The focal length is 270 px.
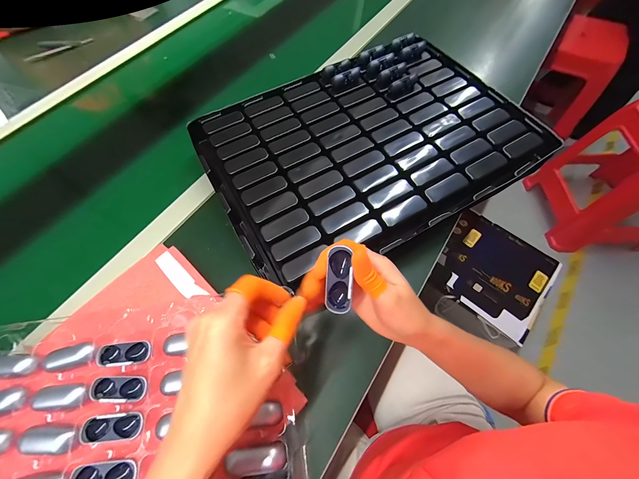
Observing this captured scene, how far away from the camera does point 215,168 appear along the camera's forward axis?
39.6 centimetres

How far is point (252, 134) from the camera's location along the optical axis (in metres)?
0.423

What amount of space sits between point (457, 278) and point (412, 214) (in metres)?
0.701

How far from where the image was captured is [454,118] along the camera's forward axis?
42.2 centimetres

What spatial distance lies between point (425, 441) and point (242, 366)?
11.98 inches

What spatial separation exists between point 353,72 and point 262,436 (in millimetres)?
523

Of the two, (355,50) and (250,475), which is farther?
(355,50)

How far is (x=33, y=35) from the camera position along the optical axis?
737 millimetres

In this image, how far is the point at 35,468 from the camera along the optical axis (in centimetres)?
26.3

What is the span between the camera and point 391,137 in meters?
0.411

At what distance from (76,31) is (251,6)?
1.581ft

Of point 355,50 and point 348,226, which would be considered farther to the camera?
point 355,50

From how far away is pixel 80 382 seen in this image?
11.47 inches

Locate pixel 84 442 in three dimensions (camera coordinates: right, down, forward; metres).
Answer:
(-0.231, 0.199, 0.267)

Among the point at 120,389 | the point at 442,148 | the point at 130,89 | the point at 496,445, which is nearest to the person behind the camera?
the point at 496,445

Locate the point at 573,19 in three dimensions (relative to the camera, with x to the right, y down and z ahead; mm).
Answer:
(1105, -957, 1184)

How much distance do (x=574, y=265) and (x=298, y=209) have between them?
53.49 inches

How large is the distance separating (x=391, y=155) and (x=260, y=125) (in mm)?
211

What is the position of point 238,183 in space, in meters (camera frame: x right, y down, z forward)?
(-0.114, -0.079, 0.383)

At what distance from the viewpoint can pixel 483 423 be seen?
44.4 centimetres

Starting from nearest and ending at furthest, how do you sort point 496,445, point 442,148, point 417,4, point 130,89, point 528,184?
point 496,445
point 442,148
point 417,4
point 130,89
point 528,184

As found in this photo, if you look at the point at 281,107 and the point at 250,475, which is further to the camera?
the point at 281,107

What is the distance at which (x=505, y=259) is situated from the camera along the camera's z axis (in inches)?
39.58
